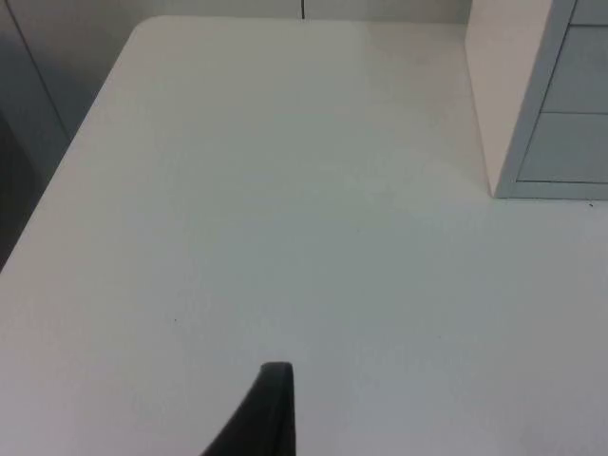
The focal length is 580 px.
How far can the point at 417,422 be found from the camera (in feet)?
1.32

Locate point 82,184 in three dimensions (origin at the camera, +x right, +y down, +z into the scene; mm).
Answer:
(-218, -52, 566)

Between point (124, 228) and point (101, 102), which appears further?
point (101, 102)

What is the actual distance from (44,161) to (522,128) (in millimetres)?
877

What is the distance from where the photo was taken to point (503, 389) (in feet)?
1.37

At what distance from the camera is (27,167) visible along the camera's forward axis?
108.3 cm

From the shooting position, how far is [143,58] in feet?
2.32

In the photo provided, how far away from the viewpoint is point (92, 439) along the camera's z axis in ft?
1.31

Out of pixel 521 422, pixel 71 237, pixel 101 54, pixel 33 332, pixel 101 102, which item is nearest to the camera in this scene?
pixel 521 422

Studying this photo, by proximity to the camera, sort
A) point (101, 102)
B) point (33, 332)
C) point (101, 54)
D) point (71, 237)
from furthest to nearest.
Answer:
point (101, 54), point (101, 102), point (71, 237), point (33, 332)

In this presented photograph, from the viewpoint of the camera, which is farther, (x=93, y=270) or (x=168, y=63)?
(x=168, y=63)

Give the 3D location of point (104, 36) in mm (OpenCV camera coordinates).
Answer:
(-289, -287, 834)

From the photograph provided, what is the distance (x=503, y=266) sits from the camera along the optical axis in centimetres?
48.9

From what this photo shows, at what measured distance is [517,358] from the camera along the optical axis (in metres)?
0.43

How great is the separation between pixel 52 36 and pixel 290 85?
41.0 centimetres

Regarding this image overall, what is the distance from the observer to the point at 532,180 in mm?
521

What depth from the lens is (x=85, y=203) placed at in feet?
1.80

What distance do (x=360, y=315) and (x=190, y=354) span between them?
13.4 cm

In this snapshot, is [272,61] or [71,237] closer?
[71,237]

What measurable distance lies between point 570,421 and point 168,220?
1.187 feet

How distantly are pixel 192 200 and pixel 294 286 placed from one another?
14.0cm

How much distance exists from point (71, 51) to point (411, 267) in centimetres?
64.5

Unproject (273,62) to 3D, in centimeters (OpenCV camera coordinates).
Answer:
(-4.1, -21.0, 69.5)
